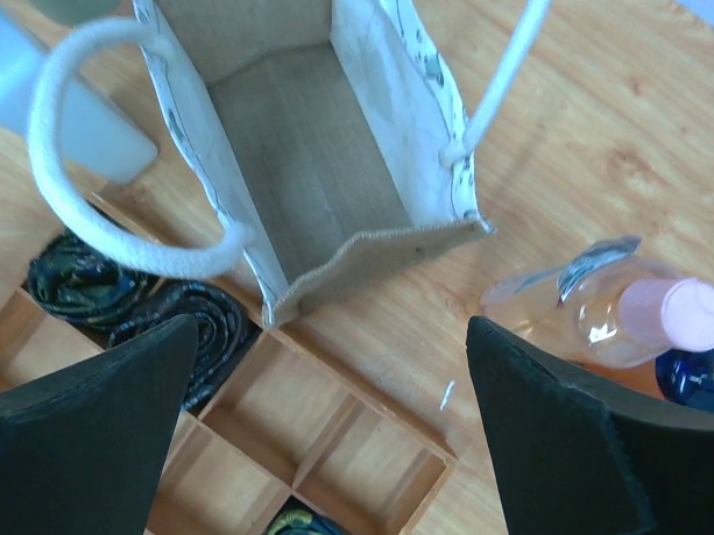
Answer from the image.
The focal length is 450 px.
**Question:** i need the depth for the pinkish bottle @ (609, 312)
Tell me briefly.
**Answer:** The pinkish bottle @ (609, 312) has a depth from the camera of 8.4 inches.

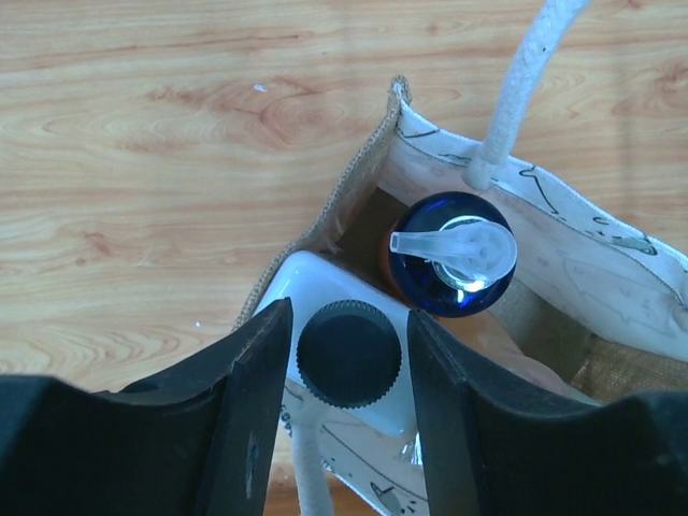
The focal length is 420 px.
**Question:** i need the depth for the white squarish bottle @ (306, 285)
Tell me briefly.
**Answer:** The white squarish bottle @ (306, 285) has a depth from the camera of 6.0 inches.

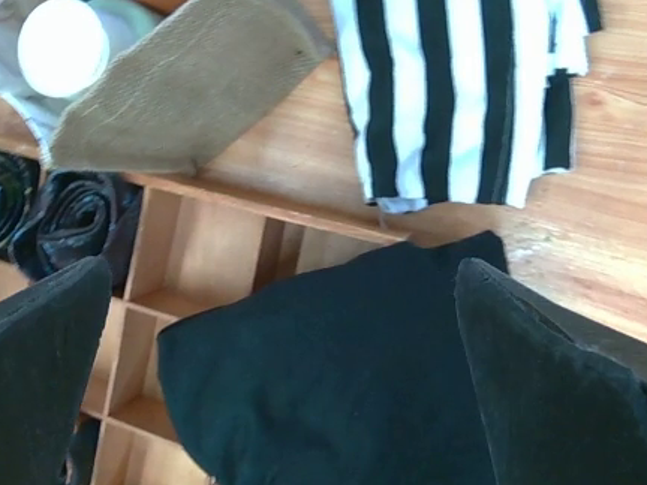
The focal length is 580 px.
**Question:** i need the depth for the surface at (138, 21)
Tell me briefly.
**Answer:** The surface at (138, 21) has a depth from the camera of 11.0 inches.

